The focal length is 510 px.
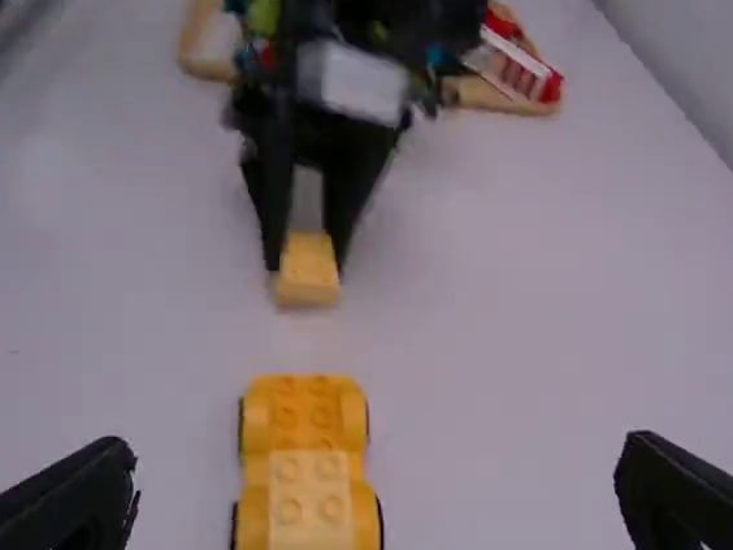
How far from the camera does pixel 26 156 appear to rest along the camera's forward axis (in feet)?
1.149

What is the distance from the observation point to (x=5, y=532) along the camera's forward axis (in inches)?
2.53

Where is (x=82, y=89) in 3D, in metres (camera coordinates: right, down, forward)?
(-0.229, -0.150, 0.411)

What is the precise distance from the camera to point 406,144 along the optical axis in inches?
17.16

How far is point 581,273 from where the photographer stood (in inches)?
14.39

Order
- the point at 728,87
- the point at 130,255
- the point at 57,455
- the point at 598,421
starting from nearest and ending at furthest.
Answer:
the point at 57,455, the point at 598,421, the point at 130,255, the point at 728,87

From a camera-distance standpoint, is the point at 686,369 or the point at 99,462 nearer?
the point at 99,462

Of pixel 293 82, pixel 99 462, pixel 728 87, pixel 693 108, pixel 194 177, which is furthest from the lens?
pixel 693 108

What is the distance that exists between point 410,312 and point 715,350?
8.37 inches

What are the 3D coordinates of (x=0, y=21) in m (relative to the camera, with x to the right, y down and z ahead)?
(-0.286, -0.199, 0.401)

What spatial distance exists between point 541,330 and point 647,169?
25.9cm

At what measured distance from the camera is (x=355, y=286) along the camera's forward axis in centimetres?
32.3

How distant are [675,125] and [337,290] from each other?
475 millimetres

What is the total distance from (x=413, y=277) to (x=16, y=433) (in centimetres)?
22.9

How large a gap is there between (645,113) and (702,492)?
59.0cm

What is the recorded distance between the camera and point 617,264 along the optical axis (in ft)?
1.244

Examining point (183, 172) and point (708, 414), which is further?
point (183, 172)

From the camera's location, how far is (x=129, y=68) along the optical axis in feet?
1.451

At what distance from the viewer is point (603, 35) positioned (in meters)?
0.693

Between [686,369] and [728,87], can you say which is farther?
[728,87]

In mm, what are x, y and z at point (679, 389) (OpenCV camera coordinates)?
(195, 71, 312)

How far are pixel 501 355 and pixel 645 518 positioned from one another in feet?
0.734

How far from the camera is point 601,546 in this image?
0.241 meters
